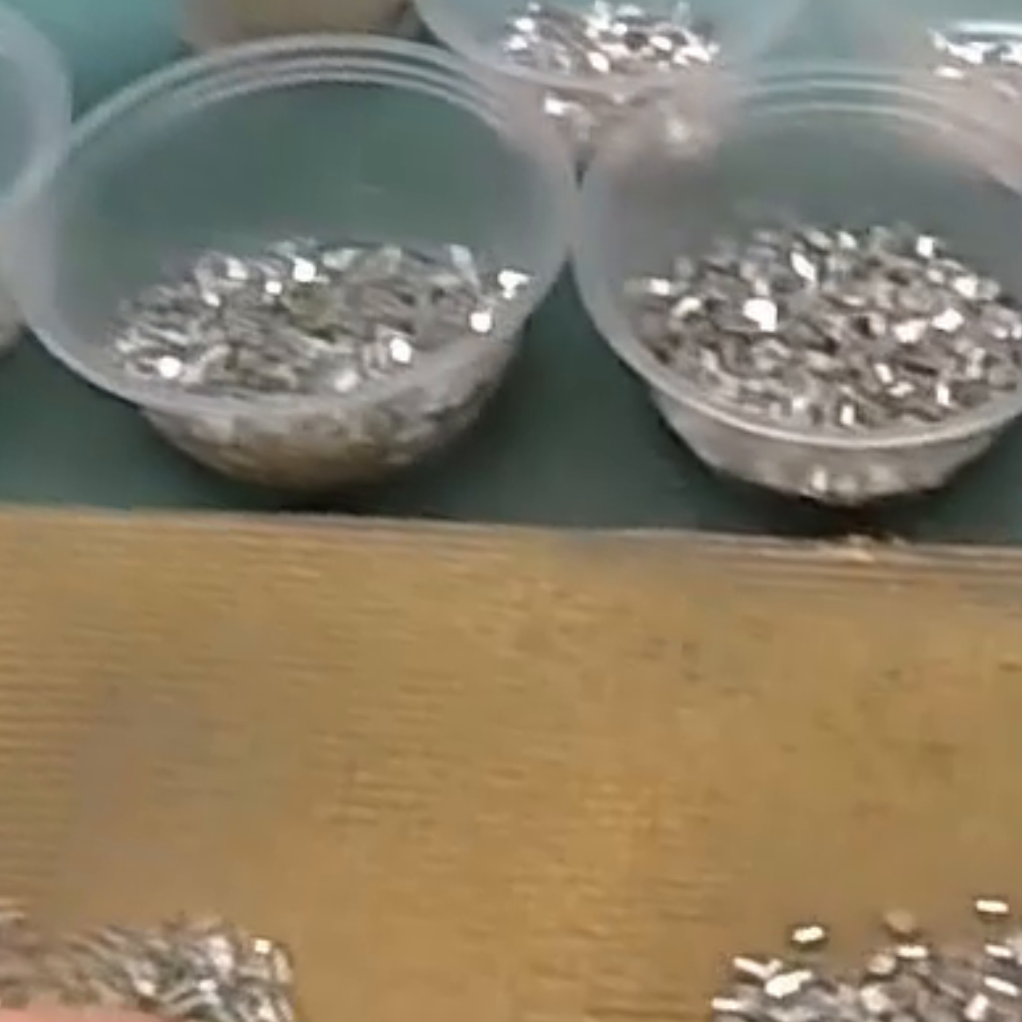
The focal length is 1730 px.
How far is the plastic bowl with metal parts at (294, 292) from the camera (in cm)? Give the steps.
Opposite edges: (14, 250), (571, 250)
Real span ≈ 14.5 cm
Span in the image = 571 − 14 = 557 px
Depth = focal length × real span / span in the image = 1730 × 14.5 / 557 = 45.0 cm
